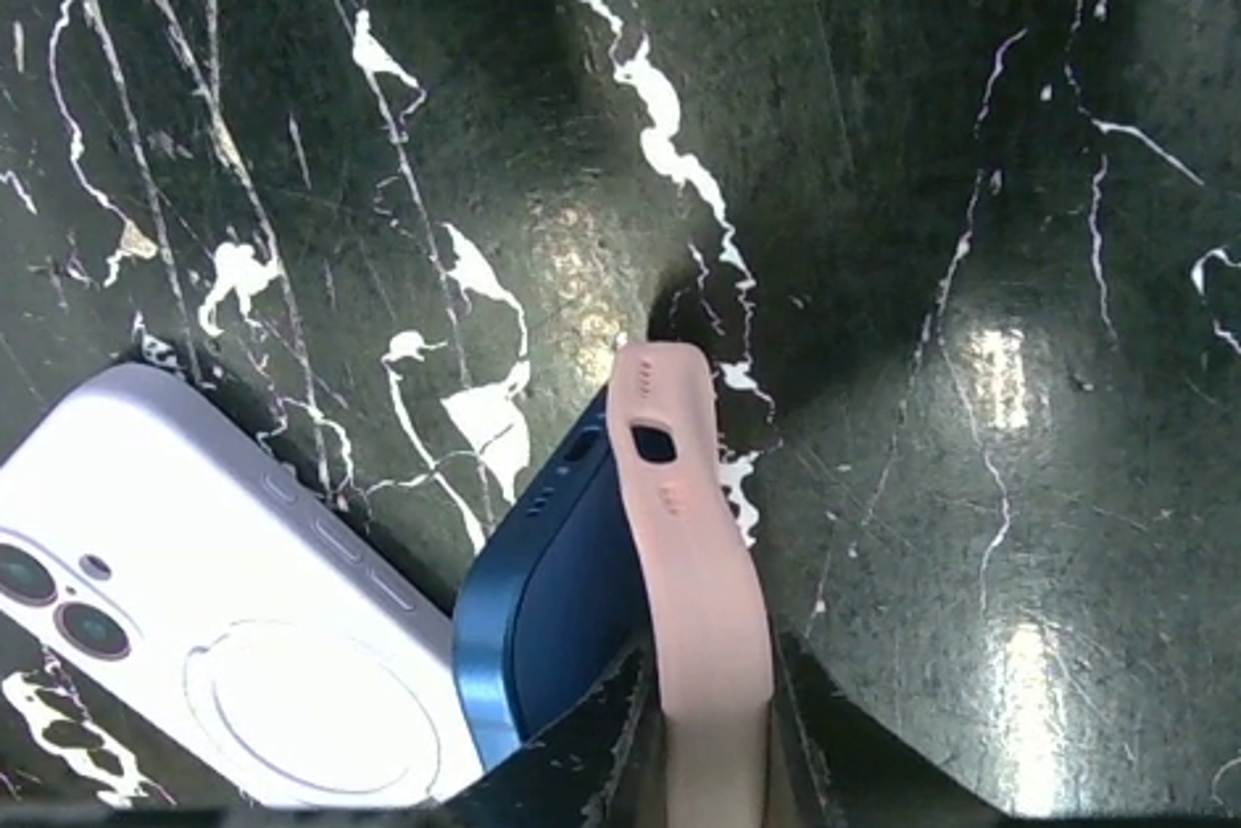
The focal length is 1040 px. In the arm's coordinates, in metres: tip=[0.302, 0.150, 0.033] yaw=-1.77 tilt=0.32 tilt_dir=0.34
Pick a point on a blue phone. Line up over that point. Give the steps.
Blue phone: pixel (536, 623)
Going straight down, the gripper lands at: (750, 493)
Offset right in the picture ≈ -0.014 m
Offset up in the picture ≈ 0.024 m (as if seen from straight overhead; perspective puts the point's pixel below the landing spot)
Picture right, in the arm's axes = (cos(yaw), sin(yaw)) = (cos(-1.77), sin(-1.77)) = (-0.198, -0.980)
Picture up, in the arm's axes = (-sin(yaw), cos(yaw)) = (0.980, -0.198)
Move = offset right · picture right + offset up · picture up = -0.014 · (-0.198, -0.980) + 0.024 · (0.980, -0.198) = (0.026, 0.009) m
Target = tip + move = (0.302, 0.150) + (0.026, 0.009) = (0.328, 0.159) m
Distance to move = √(0.026² + 0.009²) = 0.028 m
Lined up before moving (within 0.02 m)? 0.028 ≥ 0.02, so no
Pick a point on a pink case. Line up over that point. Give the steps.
Pink case: pixel (689, 570)
Going straight down, the gripper lands at: (750, 493)
Offset right in the picture ≈ 0.004 m
Offset up in the picture ≈ 0.032 m (as if seen from straight overhead; perspective puts the point's pixel below the landing spot)
Picture right, in the arm's axes = (cos(yaw), sin(yaw)) = (cos(-1.77), sin(-1.77)) = (-0.198, -0.980)
Picture up, in the arm's axes = (-sin(yaw), cos(yaw)) = (0.980, -0.198)
Move = offset right · picture right + offset up · picture up = 0.004 · (-0.198, -0.980) + 0.032 · (0.980, -0.198) = (0.031, -0.010) m
Target = tip + move = (0.302, 0.150) + (0.031, -0.010) = (0.333, 0.140) m
Distance to move = √(0.031² + (-0.010)²) = 0.033 m
Lined up before moving (within 0.02 m)? 0.033 ≥ 0.02, so no
